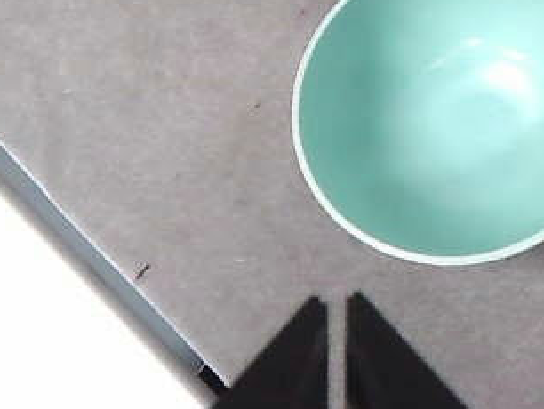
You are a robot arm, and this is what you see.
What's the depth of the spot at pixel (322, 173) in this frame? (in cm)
about 30.5 cm
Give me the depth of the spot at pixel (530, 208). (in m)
about 0.292 m
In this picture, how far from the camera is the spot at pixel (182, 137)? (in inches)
about 15.1 in
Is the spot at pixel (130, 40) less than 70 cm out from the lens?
yes
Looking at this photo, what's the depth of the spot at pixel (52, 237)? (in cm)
about 39.8 cm
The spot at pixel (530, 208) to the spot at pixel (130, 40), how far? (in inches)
about 8.8 in
